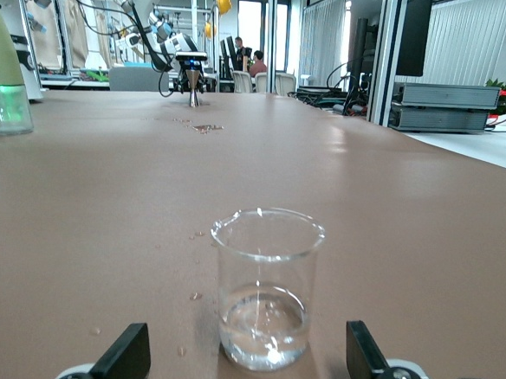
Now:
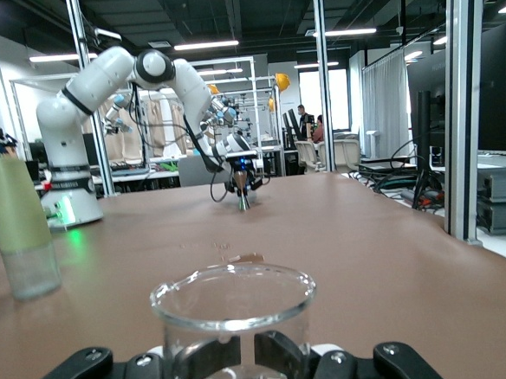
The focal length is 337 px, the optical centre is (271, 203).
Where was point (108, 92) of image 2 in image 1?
out of view
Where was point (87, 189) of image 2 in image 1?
[27, 64]
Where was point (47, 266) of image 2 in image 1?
[20, 106]
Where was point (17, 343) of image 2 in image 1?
[16, 151]
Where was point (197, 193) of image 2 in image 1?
[138, 95]
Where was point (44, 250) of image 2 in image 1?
[17, 90]
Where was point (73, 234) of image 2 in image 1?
hidden
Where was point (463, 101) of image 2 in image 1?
[394, 11]
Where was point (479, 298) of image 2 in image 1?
[385, 148]
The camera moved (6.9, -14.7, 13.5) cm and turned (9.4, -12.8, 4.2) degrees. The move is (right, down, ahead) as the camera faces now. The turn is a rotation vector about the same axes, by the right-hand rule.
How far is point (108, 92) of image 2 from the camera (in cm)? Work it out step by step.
Same point in image 1: out of view, so can't triangulate
Depth by eye: about 105.7 cm
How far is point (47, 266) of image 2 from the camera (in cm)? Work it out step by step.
Same point in image 1: (20, 106)
Lens distortion: small
With the camera's turn undone = (20, 106) rotated by (-9.4, 12.8, -4.2) degrees = (123, 185)
Disparity in y = 185 - 266 = -81 px
Pixels from centre = 185 - 203 = -18 px
Depth = (focal length * move down - pixels from centre * move ahead) / disparity = (337 * (-14.7) - (-18) * 13.5) / (-81) = (-4953.9 - (-243)) / (-81) = -4710.9 / (-81) = 58.2 cm
